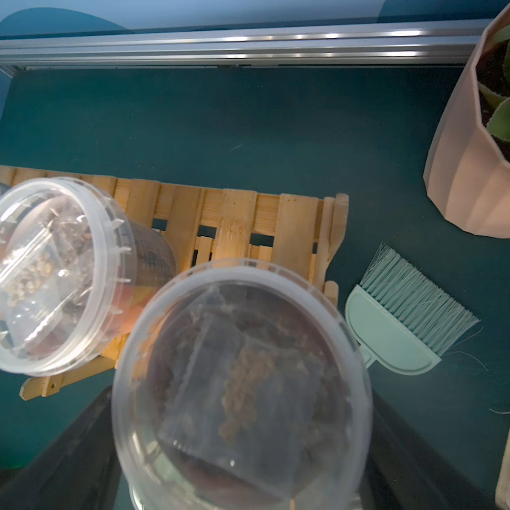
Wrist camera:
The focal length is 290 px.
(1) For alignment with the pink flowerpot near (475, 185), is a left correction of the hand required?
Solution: No
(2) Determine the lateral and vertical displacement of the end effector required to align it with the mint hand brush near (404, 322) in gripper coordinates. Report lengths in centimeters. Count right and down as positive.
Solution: 22.0, 16.4
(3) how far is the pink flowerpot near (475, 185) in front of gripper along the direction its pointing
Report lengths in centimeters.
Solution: 19.6
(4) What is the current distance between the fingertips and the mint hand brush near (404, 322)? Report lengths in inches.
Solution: 13.9
